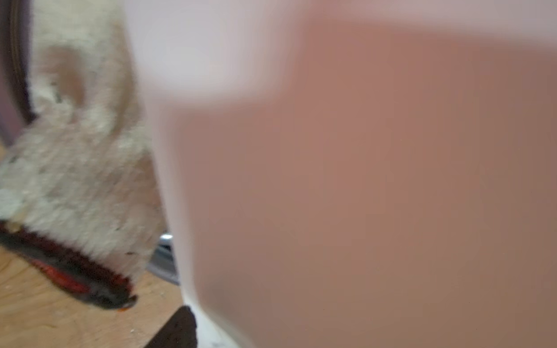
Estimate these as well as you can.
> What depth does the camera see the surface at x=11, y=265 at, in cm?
18.0 centimetres
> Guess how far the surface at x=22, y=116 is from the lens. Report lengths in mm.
133 millimetres
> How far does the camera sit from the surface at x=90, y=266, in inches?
4.8 inches
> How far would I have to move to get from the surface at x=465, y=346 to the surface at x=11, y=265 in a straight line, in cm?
23.3 centimetres
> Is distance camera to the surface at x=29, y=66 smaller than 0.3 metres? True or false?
true
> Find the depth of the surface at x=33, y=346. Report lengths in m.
0.185 metres
